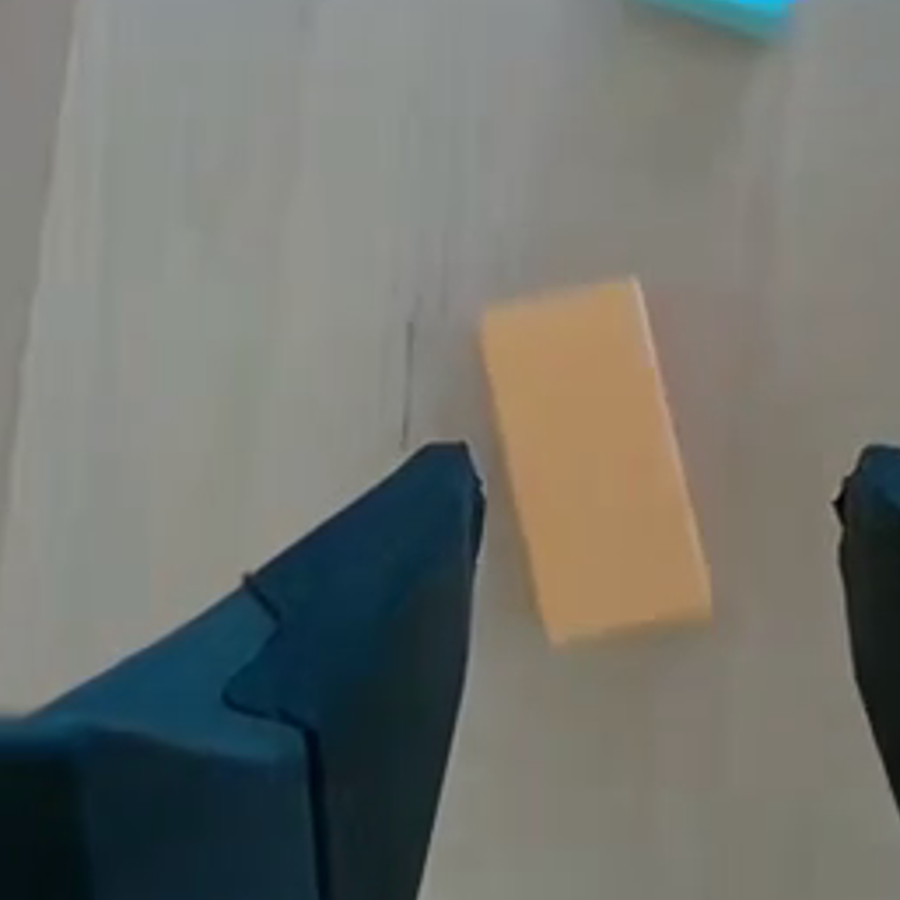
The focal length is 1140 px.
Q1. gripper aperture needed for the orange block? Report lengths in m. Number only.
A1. 0.032

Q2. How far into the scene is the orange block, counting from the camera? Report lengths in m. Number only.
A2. 0.206

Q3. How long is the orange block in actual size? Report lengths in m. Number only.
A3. 0.063

